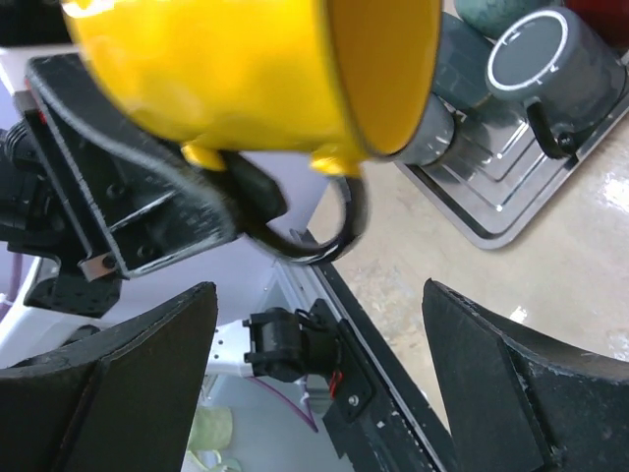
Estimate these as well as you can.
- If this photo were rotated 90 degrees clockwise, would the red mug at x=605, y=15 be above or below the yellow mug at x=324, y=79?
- Below
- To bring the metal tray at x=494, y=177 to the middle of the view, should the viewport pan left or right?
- Right
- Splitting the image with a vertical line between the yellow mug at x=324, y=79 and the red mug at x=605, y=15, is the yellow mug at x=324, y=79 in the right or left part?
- Left
